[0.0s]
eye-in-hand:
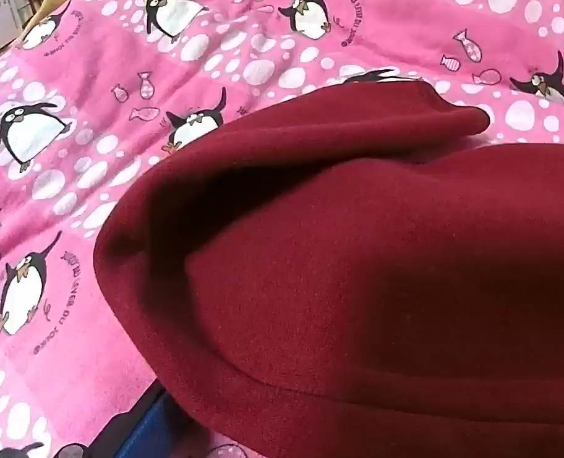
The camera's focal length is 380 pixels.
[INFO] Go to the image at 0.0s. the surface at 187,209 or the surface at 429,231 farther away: the surface at 187,209
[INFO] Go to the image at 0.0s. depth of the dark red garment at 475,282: 3 in
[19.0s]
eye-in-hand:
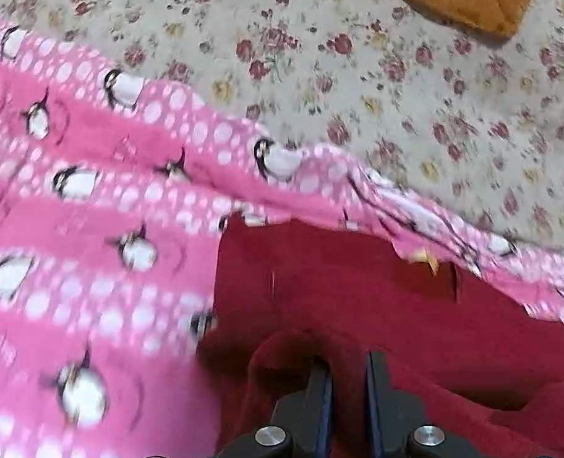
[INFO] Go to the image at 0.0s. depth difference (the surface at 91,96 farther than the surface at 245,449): 6 in
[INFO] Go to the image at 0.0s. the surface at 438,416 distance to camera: 3 in
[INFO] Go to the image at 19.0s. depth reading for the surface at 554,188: 18 in
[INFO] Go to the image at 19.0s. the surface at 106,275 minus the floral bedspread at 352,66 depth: -5 in
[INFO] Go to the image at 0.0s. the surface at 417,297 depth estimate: 4 in
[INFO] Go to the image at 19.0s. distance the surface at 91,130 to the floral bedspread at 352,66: 12 in
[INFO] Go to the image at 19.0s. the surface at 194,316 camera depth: 11 in
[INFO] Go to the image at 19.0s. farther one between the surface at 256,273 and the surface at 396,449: the surface at 256,273
